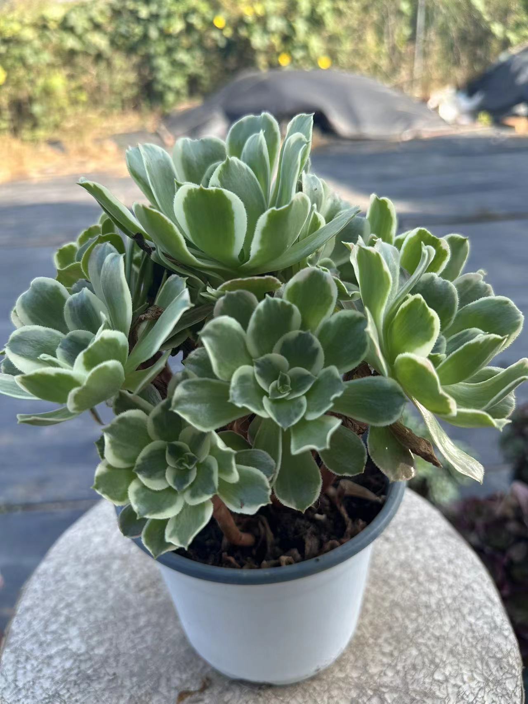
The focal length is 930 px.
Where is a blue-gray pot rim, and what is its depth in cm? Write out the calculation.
Pixel: (295, 568)
Endpoints: (162, 564), (392, 517)
Apparent size = √((392 − 162)² + (564 − 517)²) = 235 px
Physical size ≈ 10.4 cm
Distance from the camera = focal length × physical size ÷ apparent size = 930 × 10.4 ÷ 235 = 41.2 cm
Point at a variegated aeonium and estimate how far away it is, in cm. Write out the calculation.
Pixel: (231, 203)
Endpoints: (81, 184), (357, 210)
Apparent size = √((357 − 81)² + (210 − 184)²) = 277 px
Physical size ≈ 11.4 cm
Distance from the camera = focal length × physical size ÷ apparent size = 930 × 11.4 ÷ 277 = 38.3 cm
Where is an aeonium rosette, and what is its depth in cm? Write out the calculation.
Pixel: (289, 382)
Endpoints: (222, 299), (361, 470)
Apparent size = √((361 − 222)² + (470 − 299)²) = 220 px
Physical size ≈ 8.6 cm
Distance from the camera = focal length × physical size ÷ apparent size = 930 × 8.6 ÷ 220 = 36.4 cm
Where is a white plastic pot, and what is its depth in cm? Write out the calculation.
Pixel: (276, 607)
Endpoints: (187, 636), (364, 579)
Apparent size = √((364 − 187)² + (636 − 579)²) = 186 px
Physical size ≈ 9.0 cm
Distance from the camera = focal length × physical size ÷ apparent size = 930 × 9.0 ÷ 186 = 45.0 cm
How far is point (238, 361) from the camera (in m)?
0.360
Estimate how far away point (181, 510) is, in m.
0.371
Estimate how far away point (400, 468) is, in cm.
38.2
